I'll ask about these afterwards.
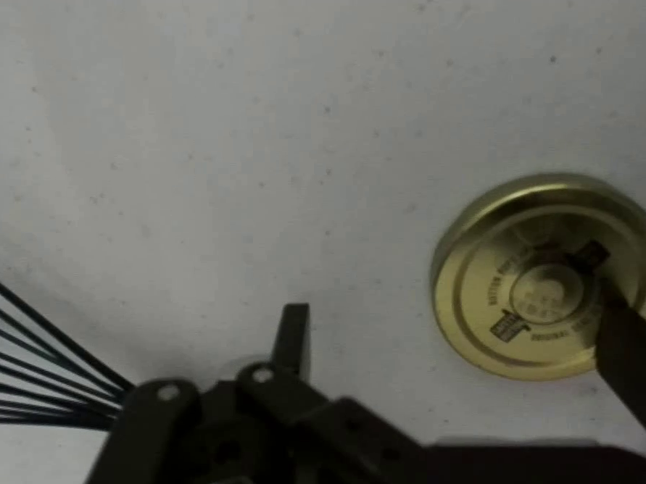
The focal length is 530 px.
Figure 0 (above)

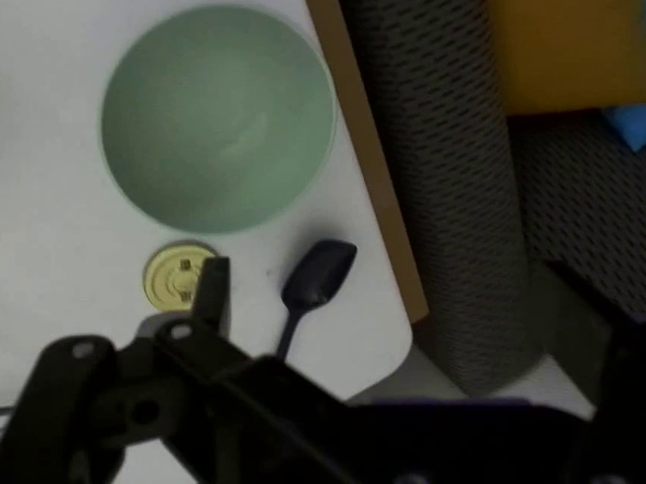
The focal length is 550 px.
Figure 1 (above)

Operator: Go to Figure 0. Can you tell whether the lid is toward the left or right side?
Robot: right
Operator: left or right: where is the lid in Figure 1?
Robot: left
